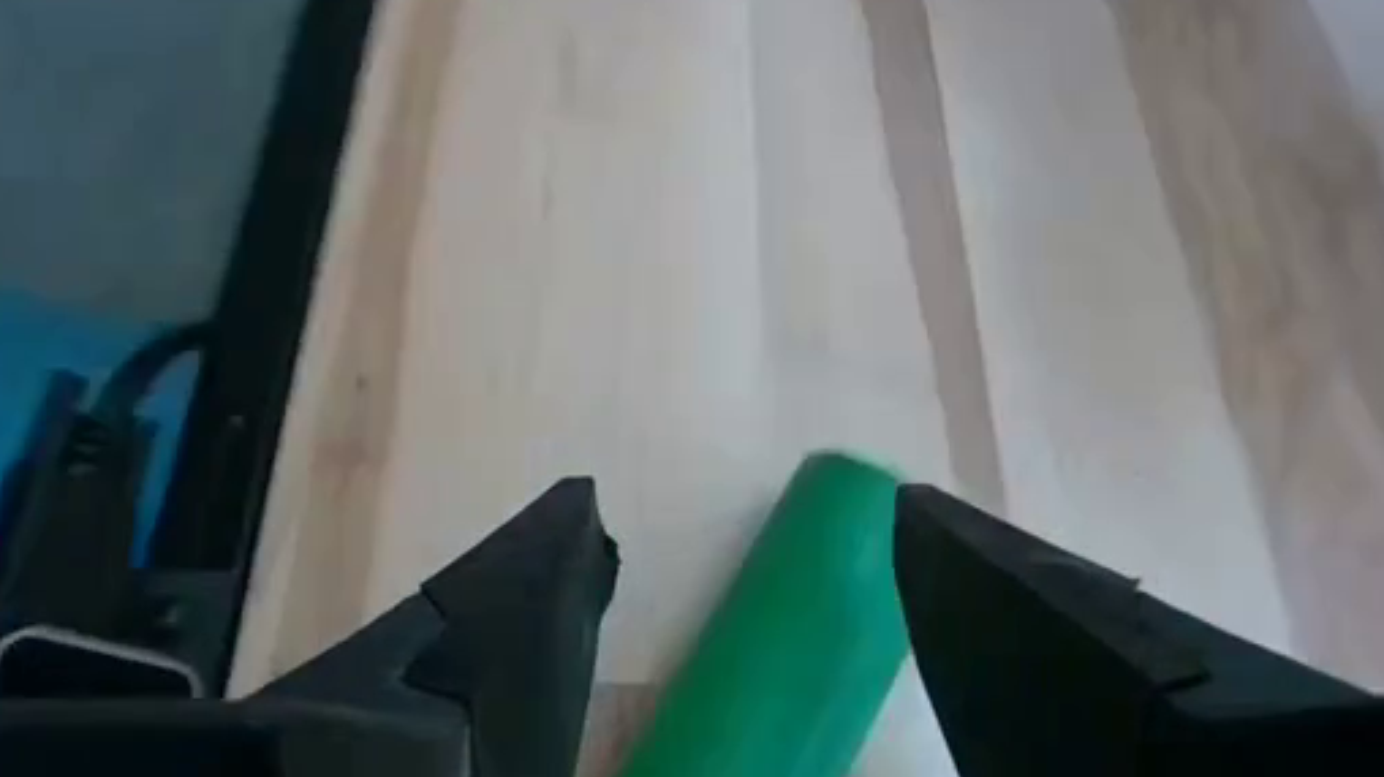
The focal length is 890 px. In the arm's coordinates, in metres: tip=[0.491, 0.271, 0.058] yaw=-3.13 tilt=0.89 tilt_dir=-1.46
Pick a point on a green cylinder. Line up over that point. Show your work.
Green cylinder: pixel (779, 647)
Spot straight below the gripper: (758, 580)
Error right in the image ~ 0.003 m
Error up in the image ~ -0.010 m
Image right, in the arm's axes = (cos(yaw), sin(yaw)) = (cos(-3.13), sin(-3.13)) = (-1.000, -0.012)
Image up, in the arm's axes = (-sin(yaw), cos(yaw)) = (0.012, -1.000)
Move = error right * image right + error up * image up = 0.003 * (-1.000, -0.012) + (-0.010) * (0.012, -1.000) = (-0.003, 0.010) m
New position = tip + move = (0.491, 0.271) + (-0.003, 0.010) = (0.488, 0.281) m
Distance to move = sqrt((-0.003)**2 + 0.010**2) = 0.010 m
Already lined up (within 0.02 m)? 0.010 < 0.02, so yes
